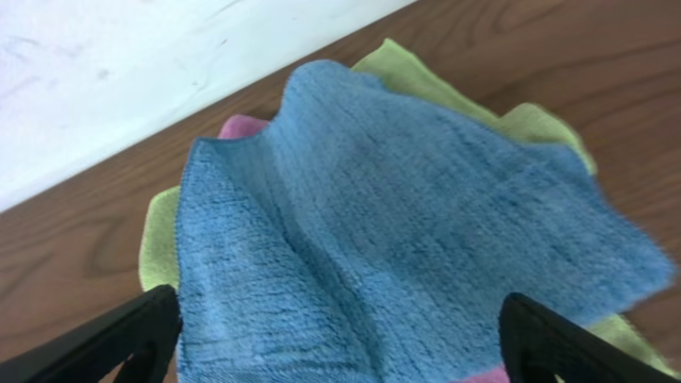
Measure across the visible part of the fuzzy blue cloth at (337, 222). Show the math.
True size ≈ 20.6 cm
Edges: (177, 222), (627, 222)
Apparent size = 627 - 177 = 450 px
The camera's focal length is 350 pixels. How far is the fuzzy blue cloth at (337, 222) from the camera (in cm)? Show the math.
Depth = focal length × true size / apparent size = 350 × 20.6 / 450 = 16.0 cm
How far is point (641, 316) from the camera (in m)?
0.179
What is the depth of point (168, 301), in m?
0.089
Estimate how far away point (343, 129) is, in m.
0.197
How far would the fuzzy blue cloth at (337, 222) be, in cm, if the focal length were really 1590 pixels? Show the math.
Depth = focal length × true size / apparent size = 1590 × 20.6 / 450 = 72.8 cm
